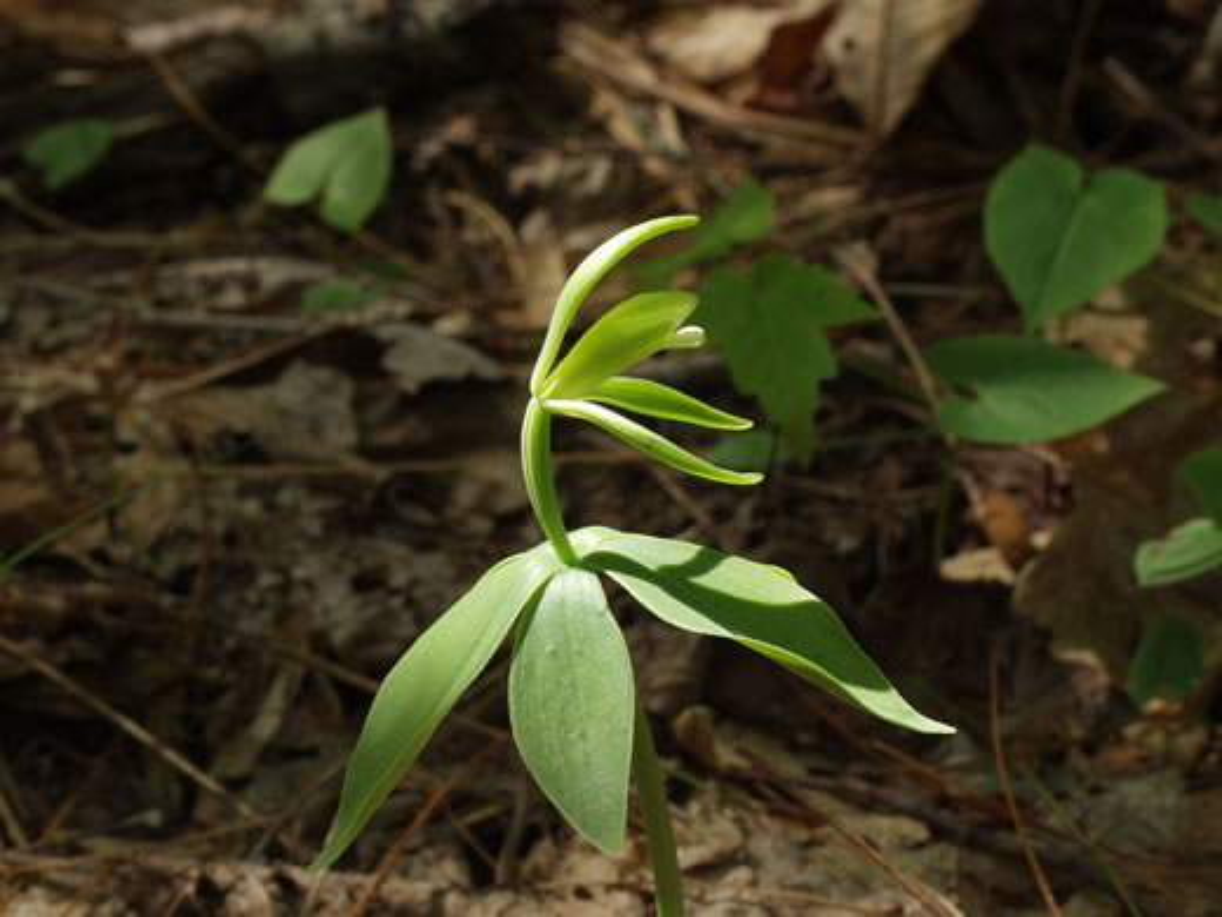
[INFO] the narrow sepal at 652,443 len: 2.0 cm.
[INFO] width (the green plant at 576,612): 5.3 cm.
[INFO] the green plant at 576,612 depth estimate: 14.7 cm.
